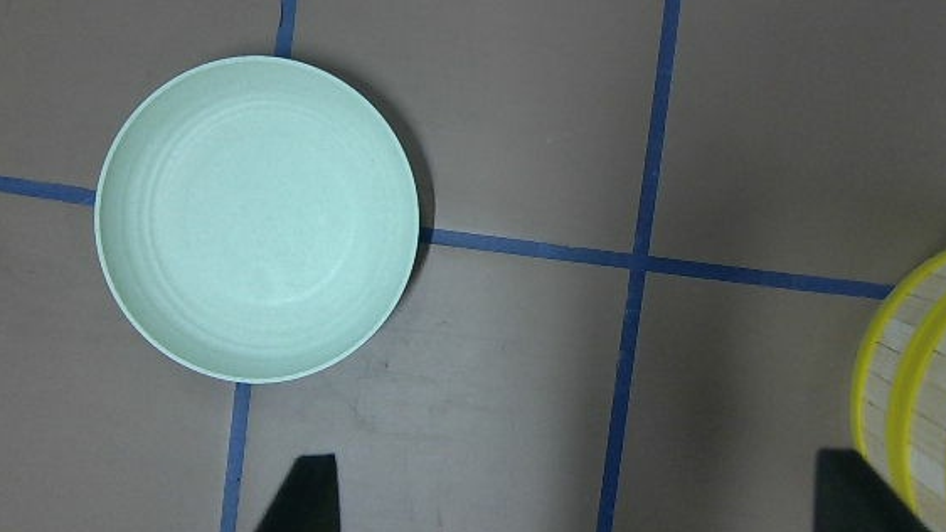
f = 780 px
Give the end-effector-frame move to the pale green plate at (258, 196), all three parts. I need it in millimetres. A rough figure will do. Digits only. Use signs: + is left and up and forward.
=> [175, 18, 343]
